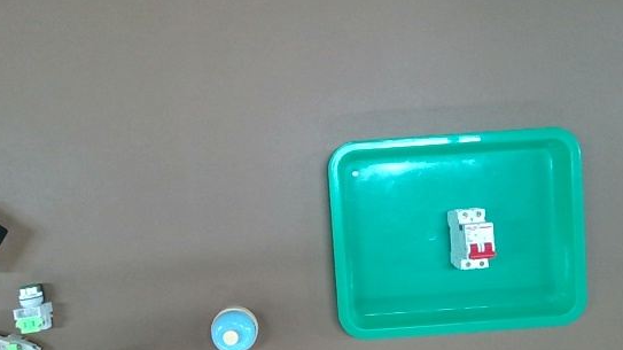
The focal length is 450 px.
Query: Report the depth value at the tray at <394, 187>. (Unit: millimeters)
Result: 611 millimeters
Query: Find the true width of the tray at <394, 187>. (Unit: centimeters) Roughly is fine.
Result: 33 centimeters
